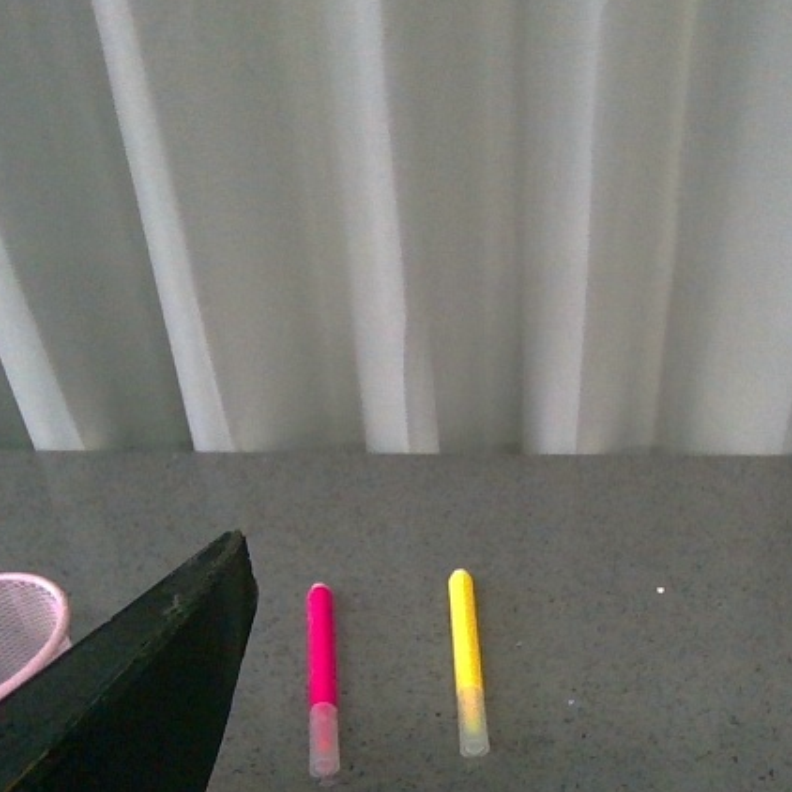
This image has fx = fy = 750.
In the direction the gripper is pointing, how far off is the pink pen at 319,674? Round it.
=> 0.22 metres more.
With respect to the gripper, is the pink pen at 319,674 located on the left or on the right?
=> Left.
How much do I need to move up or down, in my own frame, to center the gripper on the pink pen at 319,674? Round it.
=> Jog 0.29 metres down.
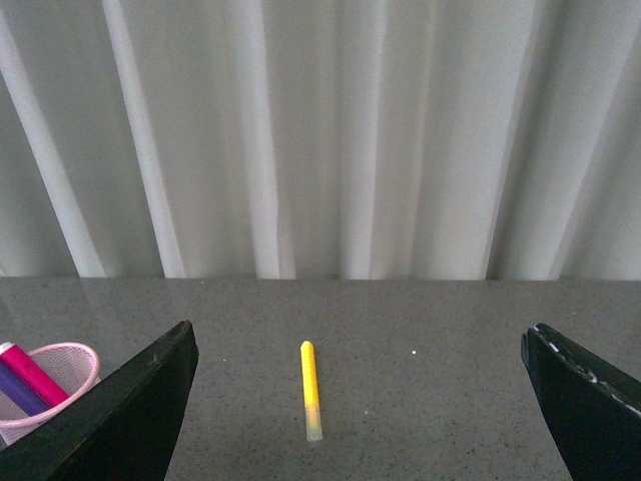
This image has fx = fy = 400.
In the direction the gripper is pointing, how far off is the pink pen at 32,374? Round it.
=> 0.17 metres more.
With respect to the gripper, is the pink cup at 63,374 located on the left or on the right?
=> Left.
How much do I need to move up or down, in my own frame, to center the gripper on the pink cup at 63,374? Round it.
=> Jog 0.24 metres down.
